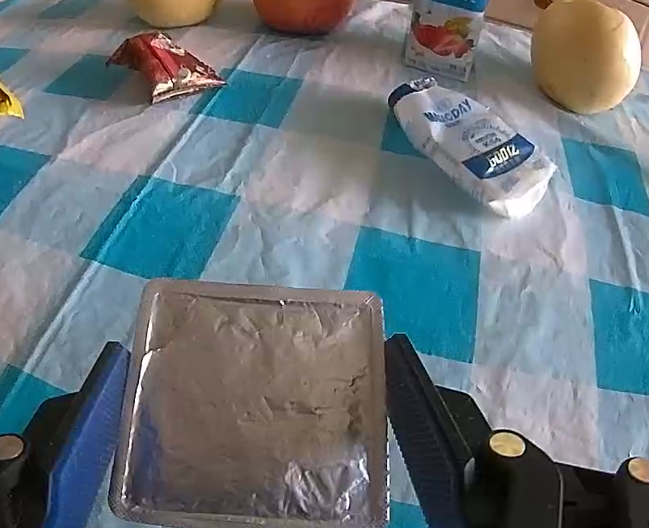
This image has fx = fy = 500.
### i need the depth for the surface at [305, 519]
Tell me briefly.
Around 3.9 inches.

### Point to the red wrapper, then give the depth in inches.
[167, 67], 10.3 inches

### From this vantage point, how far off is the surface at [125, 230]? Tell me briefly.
Close to 8.1 inches.

